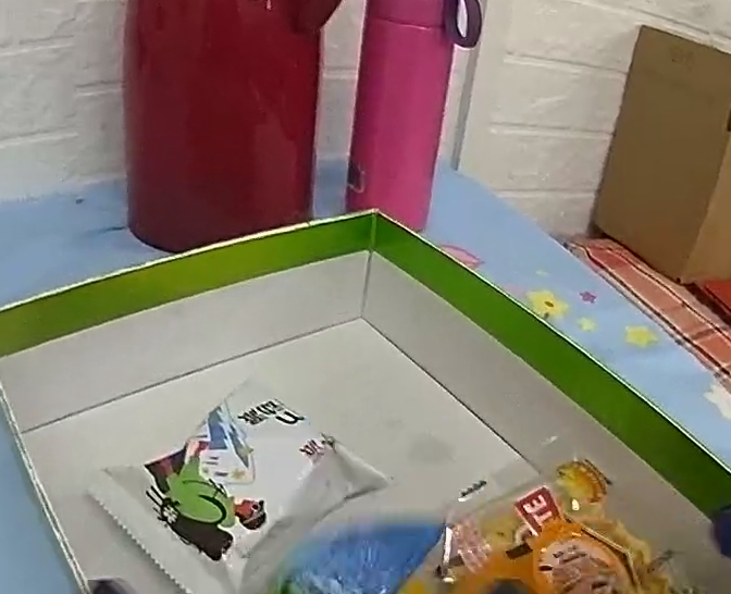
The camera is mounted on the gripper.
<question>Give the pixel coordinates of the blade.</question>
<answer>I can't find the blade in this picture.</answer>
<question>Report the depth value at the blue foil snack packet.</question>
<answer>Approximately 184 millimeters.</answer>
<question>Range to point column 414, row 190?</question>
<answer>Approximately 483 millimeters.</answer>
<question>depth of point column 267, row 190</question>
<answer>Approximately 440 millimeters.</answer>
